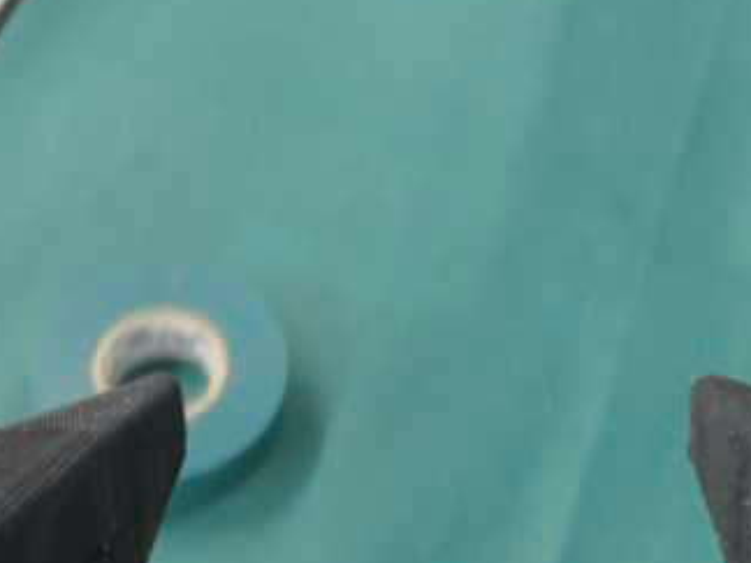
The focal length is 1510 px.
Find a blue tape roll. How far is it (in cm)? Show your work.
Location: (168, 316)
Edge pixels: (75, 310), (275, 413)
Apparent span = √((275 - 75)² + (413 - 310)²) = 225 px
Real span ≈ 6.6 cm
Depth = focal length · real span / apparent span = 1510 · 6.6 / 225 = 44.3 cm
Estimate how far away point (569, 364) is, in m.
0.448
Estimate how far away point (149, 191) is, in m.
0.468
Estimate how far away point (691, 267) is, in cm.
47.4
